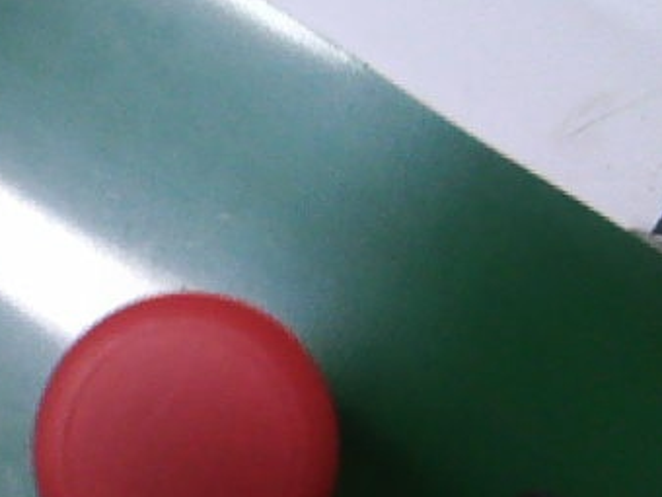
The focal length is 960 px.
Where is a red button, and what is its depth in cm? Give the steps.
Location: (187, 429)
Edge pixels: (36, 450), (337, 450)
Size in pixels = 337 − 36 = 301 px
Real size ≈ 3.8 cm
Depth = focal length × real size ÷ size in pixels = 960 × 3.8 ÷ 301 = 12.1 cm
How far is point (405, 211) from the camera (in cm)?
19.3
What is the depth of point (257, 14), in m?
0.198
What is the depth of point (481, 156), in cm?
19.4
